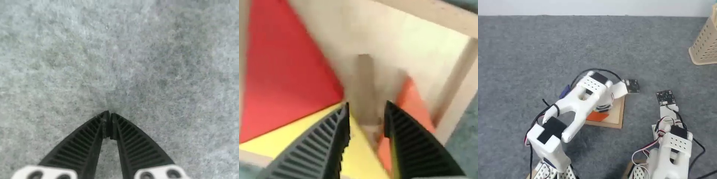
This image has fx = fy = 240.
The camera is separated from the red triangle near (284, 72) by 11.6cm.
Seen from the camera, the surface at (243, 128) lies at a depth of 13.4cm.
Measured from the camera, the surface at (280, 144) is 14.0cm away.
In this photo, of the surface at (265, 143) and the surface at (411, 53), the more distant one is the surface at (265, 143).
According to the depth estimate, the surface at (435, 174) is 8.1cm from the camera.
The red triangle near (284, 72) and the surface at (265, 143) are 4.8cm apart.
